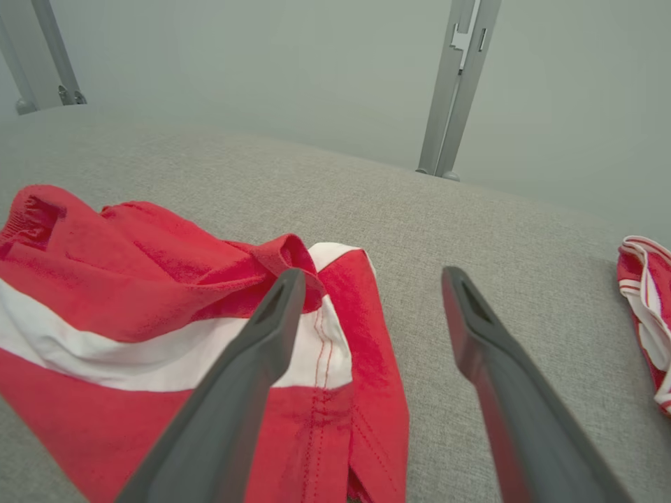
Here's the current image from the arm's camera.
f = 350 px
Seen from the camera, of the garment at x=121, y=293 and the spot at pixel x=498, y=294 the further one is the spot at pixel x=498, y=294.
The camera sees the spot at pixel x=604, y=230 at a depth of 0.332 m.
From the lens, the spot at pixel x=6, y=399 is about 0.178 m away.
